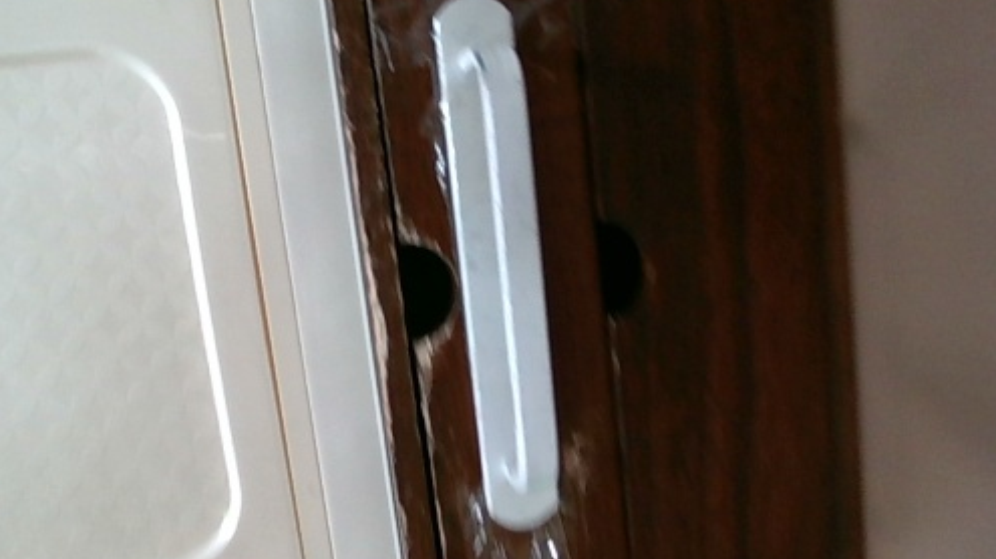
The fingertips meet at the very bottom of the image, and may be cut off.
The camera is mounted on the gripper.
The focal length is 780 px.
Prompt: Determine if the end effector, advanced 300 millimeters along its pointing direction, would still be short of the handle @ (498, 272).
[a] No
[b] Yes
Response: a

Prompt: Could you tell me how far to the left or right the handle @ (498, 272) is from the fingers?
[a] left by 42 millimeters
[b] right by 42 millimeters
Response: b

Prompt: Quick one: in the hand's frame, is the handle @ (498, 272) up or down from the tool line, and how far?
[a] up by 41 millimeters
[b] down by 41 millimeters
Response: a

